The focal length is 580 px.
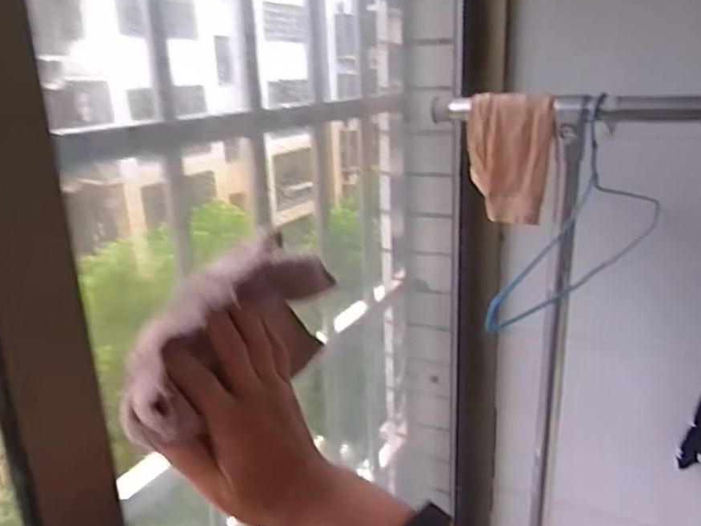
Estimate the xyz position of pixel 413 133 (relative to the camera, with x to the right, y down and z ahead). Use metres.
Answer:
(0.095, -0.197, 0.879)

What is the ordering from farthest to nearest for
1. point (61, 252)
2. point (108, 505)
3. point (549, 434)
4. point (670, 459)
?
point (670, 459)
point (549, 434)
point (108, 505)
point (61, 252)

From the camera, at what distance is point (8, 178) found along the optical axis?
0.736ft

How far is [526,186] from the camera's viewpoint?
648 mm

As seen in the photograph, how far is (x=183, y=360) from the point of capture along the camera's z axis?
0.341m

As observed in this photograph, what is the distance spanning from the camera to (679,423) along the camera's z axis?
83.3 centimetres

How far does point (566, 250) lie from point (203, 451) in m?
0.462

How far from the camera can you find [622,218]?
2.609 feet

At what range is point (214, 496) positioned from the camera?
0.357 meters

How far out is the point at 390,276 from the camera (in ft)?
3.187

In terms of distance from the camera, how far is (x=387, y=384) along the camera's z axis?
1.041 meters

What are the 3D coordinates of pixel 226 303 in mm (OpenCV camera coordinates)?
(-75, 24, 349)

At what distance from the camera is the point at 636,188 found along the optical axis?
2.736 ft

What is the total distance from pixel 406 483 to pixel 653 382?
0.483m

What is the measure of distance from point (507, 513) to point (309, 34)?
0.815 m

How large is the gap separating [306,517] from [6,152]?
271 millimetres

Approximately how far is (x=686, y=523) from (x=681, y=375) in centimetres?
21.6

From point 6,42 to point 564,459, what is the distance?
1013 mm

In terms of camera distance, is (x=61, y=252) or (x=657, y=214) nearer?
(x=61, y=252)

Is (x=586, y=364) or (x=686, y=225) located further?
(x=586, y=364)

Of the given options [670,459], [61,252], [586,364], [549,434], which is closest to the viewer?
[61,252]

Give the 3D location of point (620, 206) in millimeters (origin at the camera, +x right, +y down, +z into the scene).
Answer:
(369, -77, 799)

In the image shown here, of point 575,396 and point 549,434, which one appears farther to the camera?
point 575,396
